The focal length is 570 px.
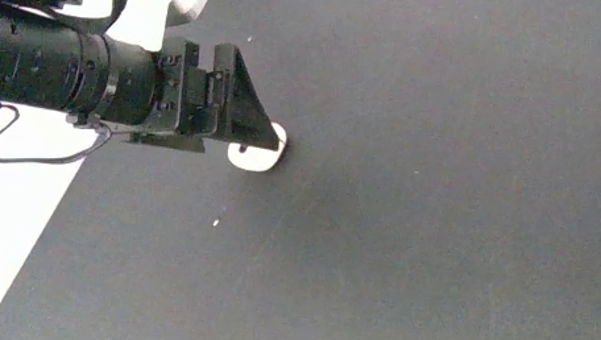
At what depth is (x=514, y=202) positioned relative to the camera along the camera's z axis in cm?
34.9

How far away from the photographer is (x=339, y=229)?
1.398 feet

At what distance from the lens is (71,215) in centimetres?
67.2

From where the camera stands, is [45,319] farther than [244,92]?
Yes

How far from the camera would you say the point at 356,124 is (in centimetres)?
47.3

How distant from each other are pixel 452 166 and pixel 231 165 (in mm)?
228

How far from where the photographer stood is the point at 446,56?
1.484 ft

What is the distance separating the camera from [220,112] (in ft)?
1.40

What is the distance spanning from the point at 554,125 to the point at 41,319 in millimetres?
518

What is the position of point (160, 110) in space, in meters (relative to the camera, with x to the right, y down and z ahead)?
(-0.092, -0.040, 0.406)

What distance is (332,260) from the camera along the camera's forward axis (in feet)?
1.36

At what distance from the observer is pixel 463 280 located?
344 mm

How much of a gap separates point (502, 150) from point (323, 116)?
0.18 meters

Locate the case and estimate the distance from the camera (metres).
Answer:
(260, 157), 0.502 metres

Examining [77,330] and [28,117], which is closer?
[77,330]

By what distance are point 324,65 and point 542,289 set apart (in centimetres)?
30.6

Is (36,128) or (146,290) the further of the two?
(36,128)

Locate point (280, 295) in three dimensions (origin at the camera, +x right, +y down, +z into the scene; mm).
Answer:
(-14, 94, 428)
